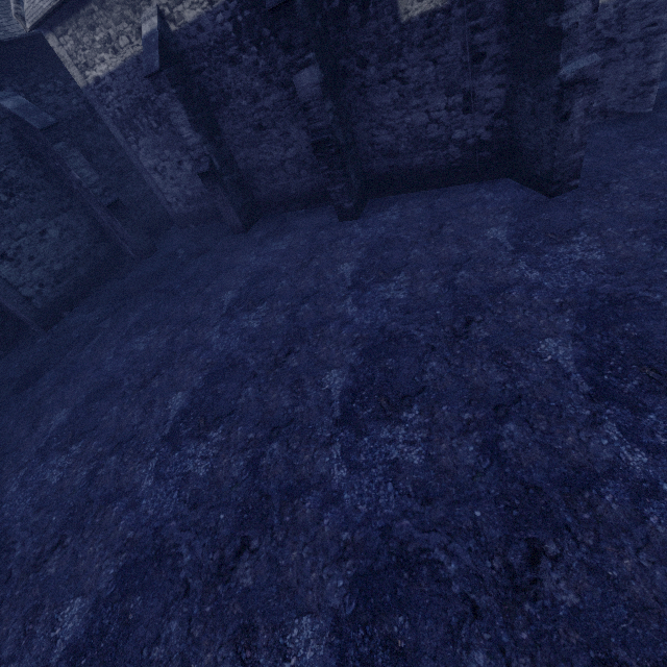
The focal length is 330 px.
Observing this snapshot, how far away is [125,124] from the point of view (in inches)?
457

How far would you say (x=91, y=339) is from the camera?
9906 millimetres

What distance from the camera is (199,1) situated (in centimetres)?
812

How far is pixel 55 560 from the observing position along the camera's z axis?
16.5 ft

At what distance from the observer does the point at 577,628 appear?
9.37 ft

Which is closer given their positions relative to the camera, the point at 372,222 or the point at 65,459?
the point at 65,459

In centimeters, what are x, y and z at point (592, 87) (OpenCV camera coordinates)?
(462, -439, 595)

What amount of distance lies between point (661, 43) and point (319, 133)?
314 inches

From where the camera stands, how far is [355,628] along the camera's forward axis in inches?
131

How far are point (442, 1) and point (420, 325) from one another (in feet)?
21.4

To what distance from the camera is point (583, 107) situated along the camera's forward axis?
242 inches

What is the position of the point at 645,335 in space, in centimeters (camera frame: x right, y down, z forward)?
(417, 2, 445)

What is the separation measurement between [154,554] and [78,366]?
6.62 metres

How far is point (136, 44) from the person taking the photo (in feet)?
31.0

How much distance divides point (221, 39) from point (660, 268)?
1081 cm

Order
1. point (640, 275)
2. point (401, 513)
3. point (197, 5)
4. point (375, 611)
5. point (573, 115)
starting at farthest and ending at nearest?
point (197, 5)
point (573, 115)
point (640, 275)
point (401, 513)
point (375, 611)

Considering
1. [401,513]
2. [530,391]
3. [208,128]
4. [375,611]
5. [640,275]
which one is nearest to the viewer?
[375,611]

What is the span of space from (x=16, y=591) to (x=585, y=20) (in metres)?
12.5

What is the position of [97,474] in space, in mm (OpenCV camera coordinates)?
(-4230, 2531, 5977)

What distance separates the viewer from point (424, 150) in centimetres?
873

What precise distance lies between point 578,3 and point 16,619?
40.4 feet

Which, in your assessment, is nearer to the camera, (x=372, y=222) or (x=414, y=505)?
(x=414, y=505)

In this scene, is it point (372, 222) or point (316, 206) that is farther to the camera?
point (316, 206)
